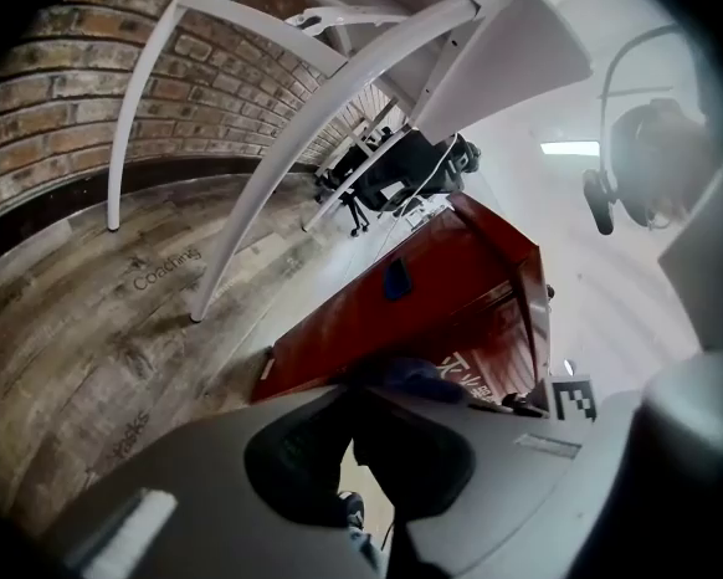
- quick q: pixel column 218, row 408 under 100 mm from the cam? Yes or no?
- no
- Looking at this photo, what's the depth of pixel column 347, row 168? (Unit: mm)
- 1671 mm
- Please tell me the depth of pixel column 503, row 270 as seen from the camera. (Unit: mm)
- 135 mm
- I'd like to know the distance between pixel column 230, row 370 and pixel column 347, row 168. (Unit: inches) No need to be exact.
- 76 in
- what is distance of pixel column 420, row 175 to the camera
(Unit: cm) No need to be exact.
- 112 cm
